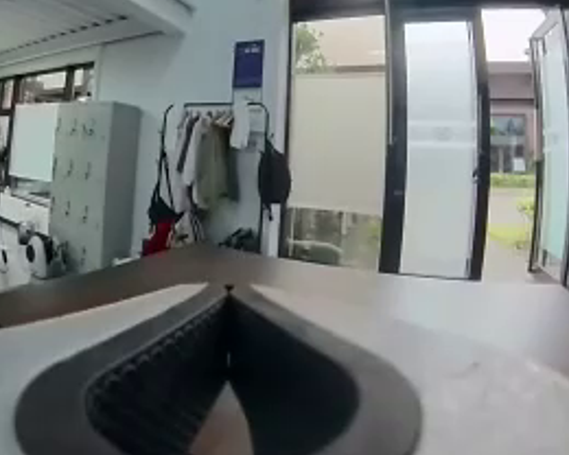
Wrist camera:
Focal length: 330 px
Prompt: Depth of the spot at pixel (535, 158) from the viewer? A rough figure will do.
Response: 9 ft

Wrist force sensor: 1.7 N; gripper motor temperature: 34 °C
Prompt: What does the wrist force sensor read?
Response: The wrist force sensor reads 1.7 N.

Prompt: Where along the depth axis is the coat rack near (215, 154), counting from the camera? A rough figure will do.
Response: 8 ft

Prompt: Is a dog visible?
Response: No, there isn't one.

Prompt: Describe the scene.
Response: A dark gripper fills the foreground, in front of a brown surface. Behind it are a rack of hanging clothes, a black backpack and grey lockers against a pale wall. Tall dark-framed glass doors on the right look out onto greenery and a building.

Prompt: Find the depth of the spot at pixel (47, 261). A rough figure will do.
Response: 9 ft

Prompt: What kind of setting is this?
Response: An indoor room with lockers and glass doors

